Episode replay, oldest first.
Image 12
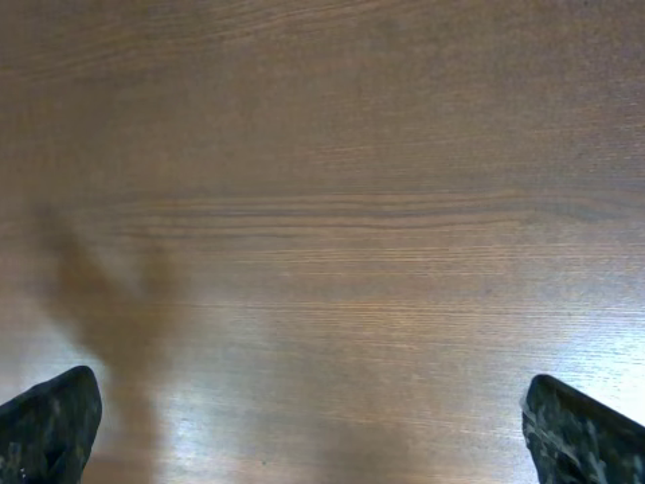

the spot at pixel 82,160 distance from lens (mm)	443
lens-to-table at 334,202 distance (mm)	378
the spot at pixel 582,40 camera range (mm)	310
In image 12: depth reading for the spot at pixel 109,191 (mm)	440
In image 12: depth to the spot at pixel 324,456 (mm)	422
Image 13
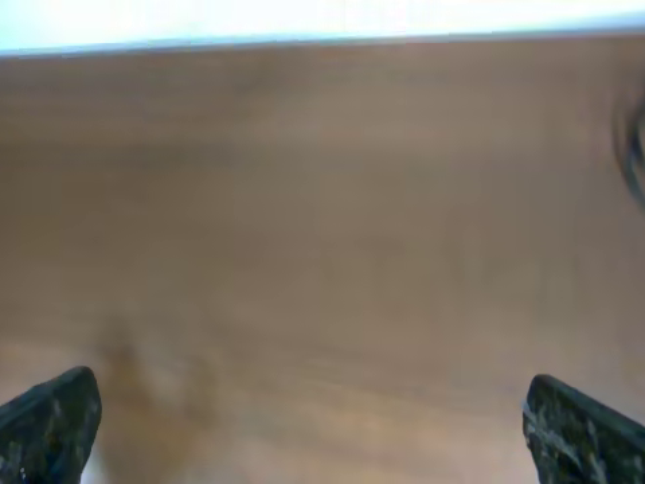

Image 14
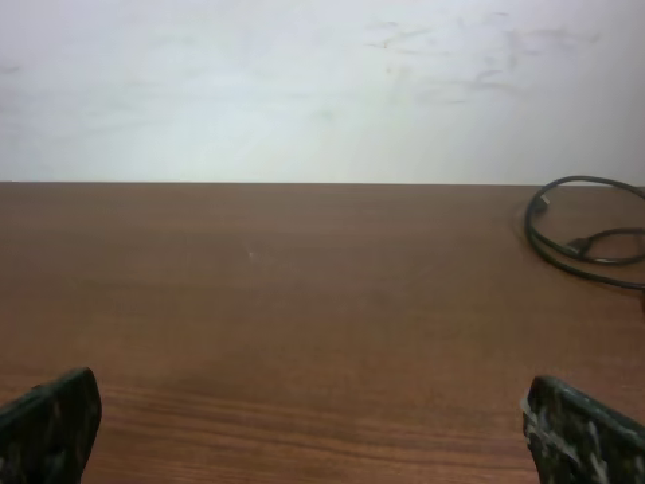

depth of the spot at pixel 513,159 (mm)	582
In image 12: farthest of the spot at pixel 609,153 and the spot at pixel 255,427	spot at pixel 255,427
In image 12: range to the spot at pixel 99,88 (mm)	424
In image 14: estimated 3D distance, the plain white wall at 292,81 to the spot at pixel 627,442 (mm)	561
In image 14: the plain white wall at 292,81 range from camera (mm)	567
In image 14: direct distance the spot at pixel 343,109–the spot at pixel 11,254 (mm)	439
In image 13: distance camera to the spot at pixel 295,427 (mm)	439
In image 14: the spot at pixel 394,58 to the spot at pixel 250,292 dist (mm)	340
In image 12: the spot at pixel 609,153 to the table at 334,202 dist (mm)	210
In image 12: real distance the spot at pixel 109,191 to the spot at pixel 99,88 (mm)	102
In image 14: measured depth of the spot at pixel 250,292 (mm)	414
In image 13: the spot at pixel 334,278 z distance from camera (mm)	464
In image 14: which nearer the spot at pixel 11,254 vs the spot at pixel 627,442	spot at pixel 627,442
